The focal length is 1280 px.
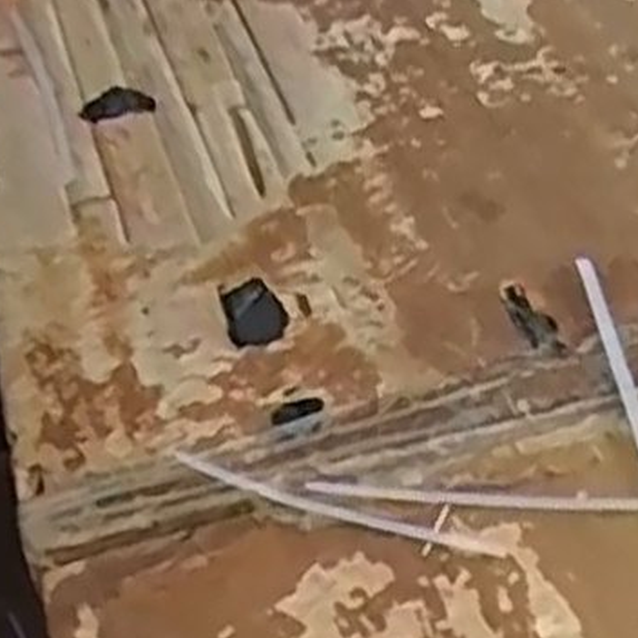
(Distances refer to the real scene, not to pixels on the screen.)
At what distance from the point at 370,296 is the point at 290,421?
0.069 m

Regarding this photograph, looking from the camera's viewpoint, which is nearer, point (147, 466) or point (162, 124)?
point (147, 466)

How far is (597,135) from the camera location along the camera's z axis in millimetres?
561

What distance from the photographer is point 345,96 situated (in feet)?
1.951

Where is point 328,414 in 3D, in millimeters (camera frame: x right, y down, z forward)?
(4, 34, 452)

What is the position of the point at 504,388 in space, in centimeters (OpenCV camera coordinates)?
(6.6, 2.5, 45.4)

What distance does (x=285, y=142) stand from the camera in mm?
570

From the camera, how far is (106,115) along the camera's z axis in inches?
23.33

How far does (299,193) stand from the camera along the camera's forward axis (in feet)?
1.794

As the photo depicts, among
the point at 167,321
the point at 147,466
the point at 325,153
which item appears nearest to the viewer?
the point at 147,466

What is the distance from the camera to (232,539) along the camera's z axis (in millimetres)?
421

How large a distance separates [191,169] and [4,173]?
0.082 m

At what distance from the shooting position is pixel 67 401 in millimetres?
463

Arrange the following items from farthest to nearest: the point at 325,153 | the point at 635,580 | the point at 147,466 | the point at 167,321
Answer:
the point at 325,153 > the point at 167,321 > the point at 147,466 > the point at 635,580

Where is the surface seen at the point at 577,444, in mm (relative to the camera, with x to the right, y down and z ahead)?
(89, 44, 439)

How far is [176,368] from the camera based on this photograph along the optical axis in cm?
47.2

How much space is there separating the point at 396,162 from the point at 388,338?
0.349ft

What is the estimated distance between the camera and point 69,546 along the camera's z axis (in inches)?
16.52

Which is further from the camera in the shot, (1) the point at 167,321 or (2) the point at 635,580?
(1) the point at 167,321

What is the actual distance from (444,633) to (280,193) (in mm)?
226

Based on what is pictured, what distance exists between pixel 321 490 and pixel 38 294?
15.1 cm

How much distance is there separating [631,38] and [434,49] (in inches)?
3.77

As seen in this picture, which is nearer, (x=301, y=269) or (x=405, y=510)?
(x=405, y=510)
